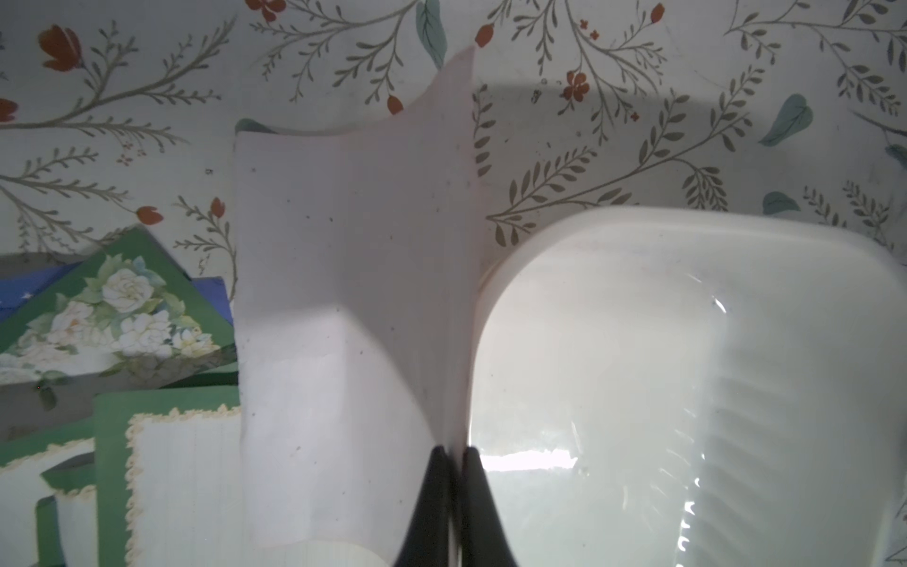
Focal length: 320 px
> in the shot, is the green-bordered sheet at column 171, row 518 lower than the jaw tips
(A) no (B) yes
(B)
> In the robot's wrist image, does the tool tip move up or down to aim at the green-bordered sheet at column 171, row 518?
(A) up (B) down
(B)
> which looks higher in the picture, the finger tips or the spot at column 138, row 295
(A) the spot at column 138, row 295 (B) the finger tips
(A)
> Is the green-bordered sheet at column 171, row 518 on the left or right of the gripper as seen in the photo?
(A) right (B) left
(B)
